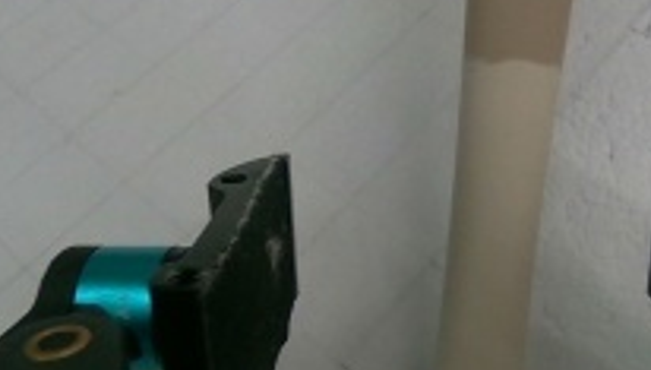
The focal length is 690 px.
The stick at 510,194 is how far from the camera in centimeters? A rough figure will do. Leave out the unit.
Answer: 12
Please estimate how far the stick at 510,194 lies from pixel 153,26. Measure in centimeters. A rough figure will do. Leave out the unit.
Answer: 9
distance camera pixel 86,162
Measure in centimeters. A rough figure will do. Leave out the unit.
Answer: 15
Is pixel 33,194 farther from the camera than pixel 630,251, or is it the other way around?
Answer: pixel 33,194
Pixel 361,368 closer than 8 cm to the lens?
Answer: No.
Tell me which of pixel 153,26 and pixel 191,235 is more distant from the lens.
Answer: pixel 153,26
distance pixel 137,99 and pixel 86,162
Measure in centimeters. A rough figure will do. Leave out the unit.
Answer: 2
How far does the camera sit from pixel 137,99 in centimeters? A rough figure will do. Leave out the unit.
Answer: 15
